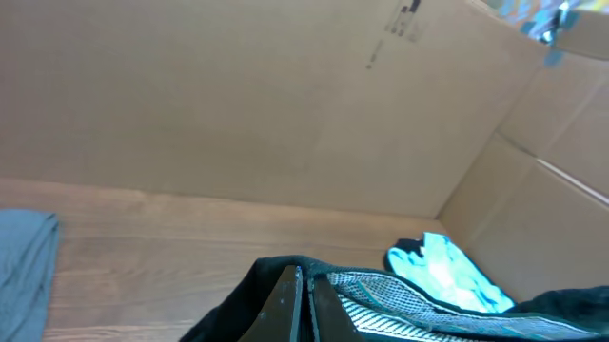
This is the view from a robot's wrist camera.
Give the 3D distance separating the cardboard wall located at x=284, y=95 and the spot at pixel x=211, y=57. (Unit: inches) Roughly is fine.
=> 8 in
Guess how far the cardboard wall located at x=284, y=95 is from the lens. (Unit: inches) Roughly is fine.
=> 31 in
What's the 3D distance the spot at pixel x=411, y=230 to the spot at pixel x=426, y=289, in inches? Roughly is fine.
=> 11 in
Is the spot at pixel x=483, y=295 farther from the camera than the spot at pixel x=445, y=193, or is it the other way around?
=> the spot at pixel x=445, y=193
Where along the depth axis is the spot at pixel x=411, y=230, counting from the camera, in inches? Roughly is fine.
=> 46 in
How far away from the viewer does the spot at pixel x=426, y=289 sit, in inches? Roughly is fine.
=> 36 in
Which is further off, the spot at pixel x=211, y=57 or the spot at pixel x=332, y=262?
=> the spot at pixel x=332, y=262
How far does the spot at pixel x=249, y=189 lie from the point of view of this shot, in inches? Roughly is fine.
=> 37 in
